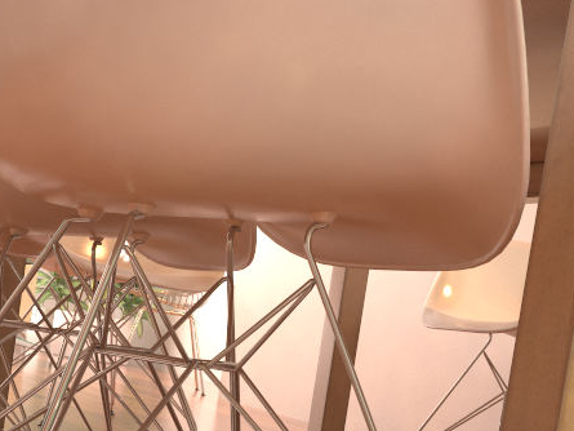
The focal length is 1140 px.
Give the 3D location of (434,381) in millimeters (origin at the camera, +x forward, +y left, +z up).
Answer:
(4010, -523, -582)

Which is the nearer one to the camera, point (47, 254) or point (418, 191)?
point (418, 191)

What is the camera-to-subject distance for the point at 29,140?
3.35 ft

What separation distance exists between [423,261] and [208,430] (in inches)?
95.8

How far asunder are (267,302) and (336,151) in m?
4.24

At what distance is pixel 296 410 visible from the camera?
15.9 feet

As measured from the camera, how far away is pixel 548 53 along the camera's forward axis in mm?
1735

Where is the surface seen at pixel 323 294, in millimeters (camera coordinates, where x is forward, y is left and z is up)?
(1135, -36, -78)

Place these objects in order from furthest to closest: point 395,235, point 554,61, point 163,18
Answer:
1. point 554,61
2. point 395,235
3. point 163,18

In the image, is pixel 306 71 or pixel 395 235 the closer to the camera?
pixel 306 71

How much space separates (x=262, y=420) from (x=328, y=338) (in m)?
1.35

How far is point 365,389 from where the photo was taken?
14.4 feet

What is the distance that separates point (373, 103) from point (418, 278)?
3.25m

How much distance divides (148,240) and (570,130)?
1013mm

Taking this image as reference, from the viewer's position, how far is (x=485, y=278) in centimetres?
323

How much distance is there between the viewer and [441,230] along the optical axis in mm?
1144

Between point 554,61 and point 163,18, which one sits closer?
point 163,18

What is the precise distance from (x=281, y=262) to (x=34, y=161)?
417 centimetres

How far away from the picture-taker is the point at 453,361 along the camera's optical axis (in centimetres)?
393

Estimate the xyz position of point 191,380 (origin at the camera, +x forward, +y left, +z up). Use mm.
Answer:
(7182, 607, -1030)

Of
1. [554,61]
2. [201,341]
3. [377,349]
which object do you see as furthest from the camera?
[201,341]

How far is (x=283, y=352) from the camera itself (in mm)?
5030

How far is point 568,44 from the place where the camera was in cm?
105
